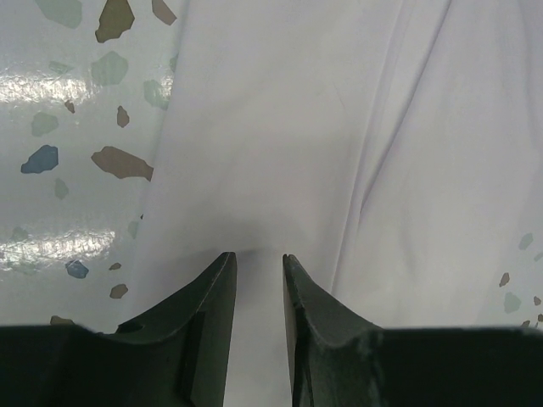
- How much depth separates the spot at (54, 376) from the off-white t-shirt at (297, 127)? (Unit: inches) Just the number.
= 5
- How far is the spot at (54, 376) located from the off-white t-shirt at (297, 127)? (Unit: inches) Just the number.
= 6
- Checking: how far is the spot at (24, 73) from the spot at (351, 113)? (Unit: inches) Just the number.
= 6
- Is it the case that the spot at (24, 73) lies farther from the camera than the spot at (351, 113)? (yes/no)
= no
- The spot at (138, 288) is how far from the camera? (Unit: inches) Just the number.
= 6
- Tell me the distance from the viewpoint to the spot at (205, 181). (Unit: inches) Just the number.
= 6
